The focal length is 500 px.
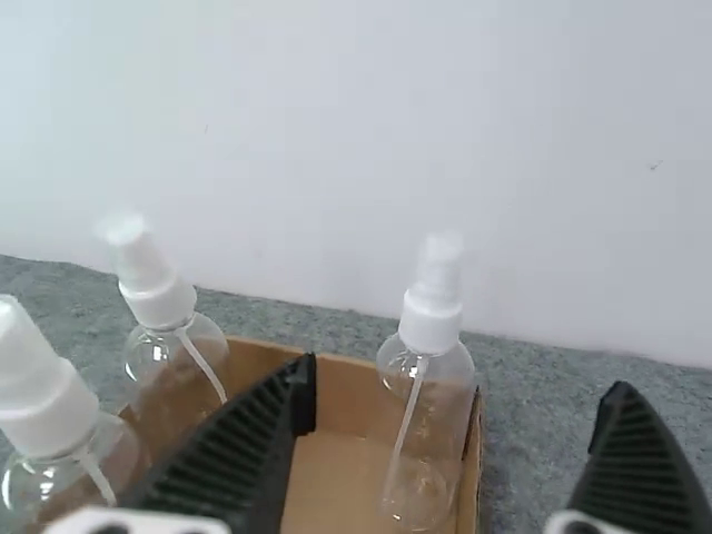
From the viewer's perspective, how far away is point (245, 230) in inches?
17.99

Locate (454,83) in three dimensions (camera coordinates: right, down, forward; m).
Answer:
(0.064, -0.134, 0.367)

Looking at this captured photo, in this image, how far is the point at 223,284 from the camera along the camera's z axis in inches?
19.65

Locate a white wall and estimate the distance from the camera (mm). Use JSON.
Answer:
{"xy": [445, 111], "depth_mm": 378}

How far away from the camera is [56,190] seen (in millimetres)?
465

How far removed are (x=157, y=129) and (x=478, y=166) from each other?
0.865 feet

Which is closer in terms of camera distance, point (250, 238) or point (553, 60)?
point (553, 60)

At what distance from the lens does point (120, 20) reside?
1.212 ft

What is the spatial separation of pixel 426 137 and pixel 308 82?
0.099 meters

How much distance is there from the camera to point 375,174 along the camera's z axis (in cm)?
41.0

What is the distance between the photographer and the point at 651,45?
334 mm

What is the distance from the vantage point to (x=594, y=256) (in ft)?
1.380

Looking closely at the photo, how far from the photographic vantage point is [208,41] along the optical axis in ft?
1.213

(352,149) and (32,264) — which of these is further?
(32,264)

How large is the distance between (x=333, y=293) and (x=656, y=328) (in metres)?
0.293

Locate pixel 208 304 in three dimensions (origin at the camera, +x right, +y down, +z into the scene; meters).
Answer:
(-0.155, 0.036, 0.493)

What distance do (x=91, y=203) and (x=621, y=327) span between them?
1.625 ft

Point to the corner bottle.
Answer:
(428, 412)
